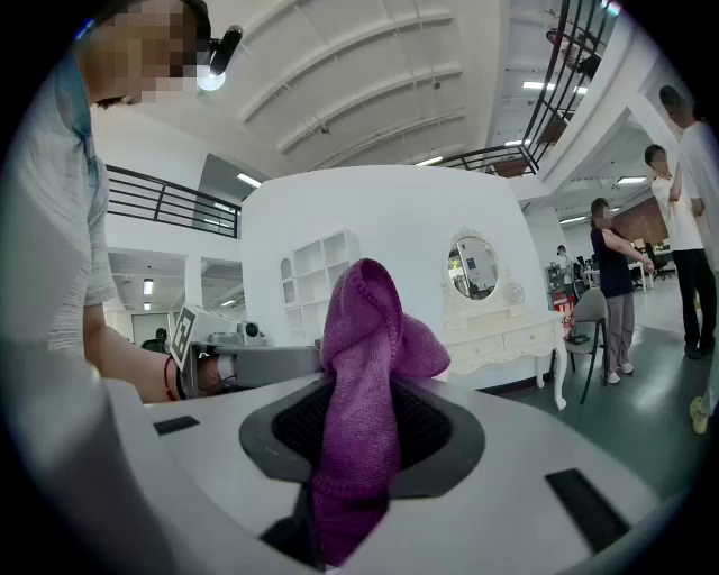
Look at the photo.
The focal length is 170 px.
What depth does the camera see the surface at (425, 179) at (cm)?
152.4 centimeters
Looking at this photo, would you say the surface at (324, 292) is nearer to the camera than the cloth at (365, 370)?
No
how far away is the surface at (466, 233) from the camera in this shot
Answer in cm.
134.6 centimeters
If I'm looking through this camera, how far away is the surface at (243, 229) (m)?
2.743 meters
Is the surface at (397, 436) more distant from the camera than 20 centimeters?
No
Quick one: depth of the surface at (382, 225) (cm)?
169.2 centimeters
